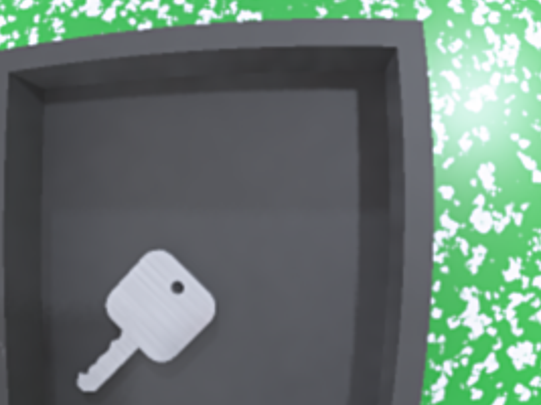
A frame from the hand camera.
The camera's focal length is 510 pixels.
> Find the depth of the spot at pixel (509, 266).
Maybe 14.0 cm.
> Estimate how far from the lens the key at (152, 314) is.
Approximately 14.0 cm.
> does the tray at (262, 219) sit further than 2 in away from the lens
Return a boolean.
True
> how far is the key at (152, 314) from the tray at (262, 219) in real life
That's roughly 4.1 cm.
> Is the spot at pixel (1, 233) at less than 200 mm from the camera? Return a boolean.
True
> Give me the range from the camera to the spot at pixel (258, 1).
Roughly 14.8 cm from the viewpoint.
